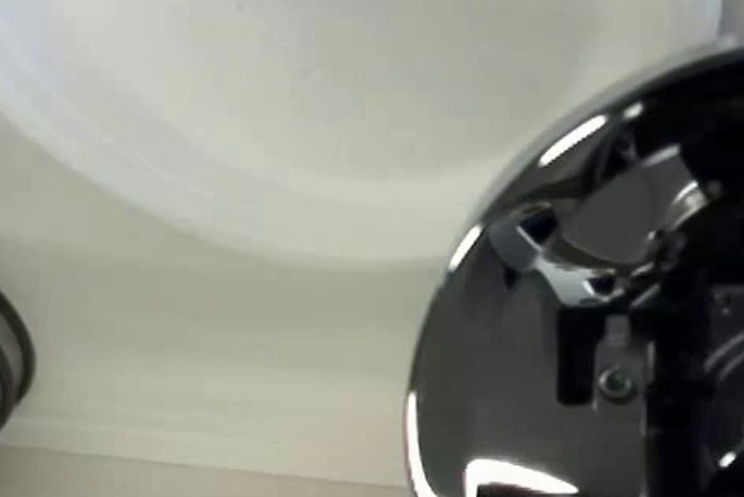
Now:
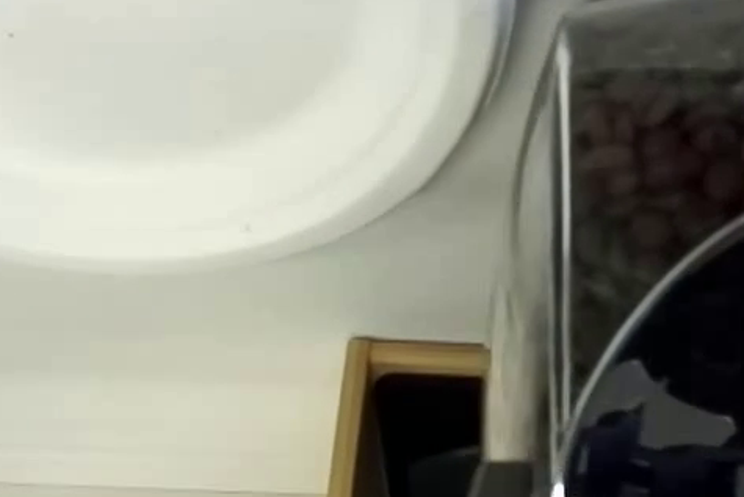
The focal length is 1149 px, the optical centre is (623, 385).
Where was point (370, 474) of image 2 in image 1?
hidden
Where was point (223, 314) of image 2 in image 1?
[404, 315]
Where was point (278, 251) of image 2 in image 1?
hidden
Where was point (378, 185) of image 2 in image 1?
hidden
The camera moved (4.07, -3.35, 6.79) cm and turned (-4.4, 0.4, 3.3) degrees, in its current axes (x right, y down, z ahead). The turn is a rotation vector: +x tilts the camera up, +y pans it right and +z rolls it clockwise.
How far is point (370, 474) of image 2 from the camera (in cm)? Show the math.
Match in image 1: hidden, so can't triangulate
Depth by eye ≈ 40.2 cm
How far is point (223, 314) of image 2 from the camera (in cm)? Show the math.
Match in image 1: (404, 315)
Lens distortion: small
Without the rotation = (404, 315) rotated by (4.4, -0.4, -3.3) degrees = (388, 239)
Disparity in x = 388 - 223 = 165 px
Pixels from centre = 388 - 623 = -235 px
Depth = (focal length * move right - pixels from centre * move ahead) / disparity = (1149 * 4.07 - (-235) * 6.79) / 165 = (4676.43 - (-1595.65)) / 165 = 6272.08 / 165 = 38.0 cm
